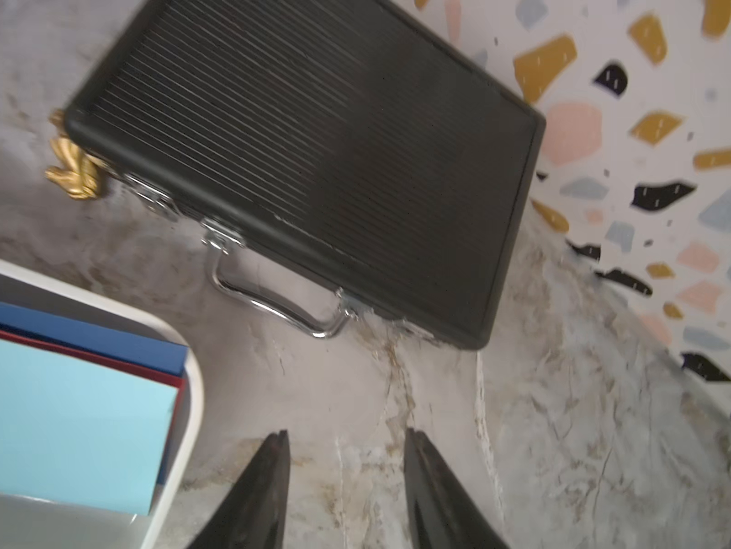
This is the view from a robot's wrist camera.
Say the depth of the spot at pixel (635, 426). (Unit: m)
roughly 0.354 m
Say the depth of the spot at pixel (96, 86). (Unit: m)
roughly 0.161 m
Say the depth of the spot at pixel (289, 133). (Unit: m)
roughly 0.196 m
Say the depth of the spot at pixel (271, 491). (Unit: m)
roughly 0.076 m
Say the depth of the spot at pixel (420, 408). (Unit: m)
roughly 0.272 m
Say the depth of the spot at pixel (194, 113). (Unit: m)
roughly 0.177 m
